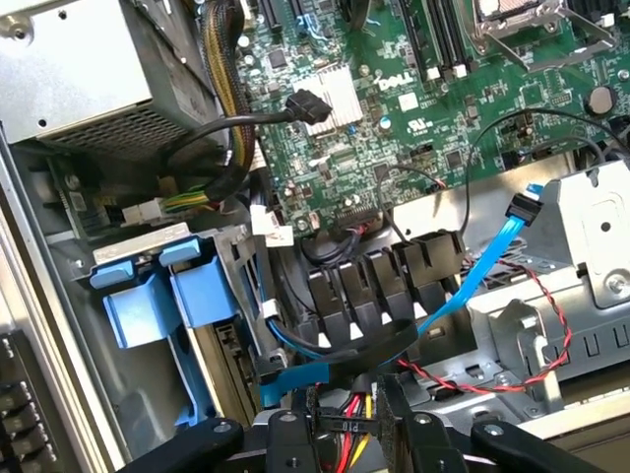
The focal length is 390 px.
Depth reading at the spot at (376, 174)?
30.7 cm
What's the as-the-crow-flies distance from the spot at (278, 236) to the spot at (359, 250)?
9.6 cm
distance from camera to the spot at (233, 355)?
18.2 cm
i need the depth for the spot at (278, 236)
25.3 cm
